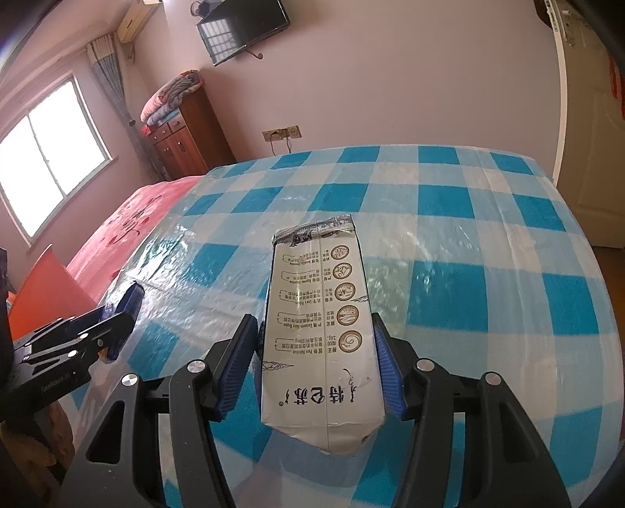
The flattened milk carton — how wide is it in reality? 2.0 inches
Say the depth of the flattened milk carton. 4.2 inches
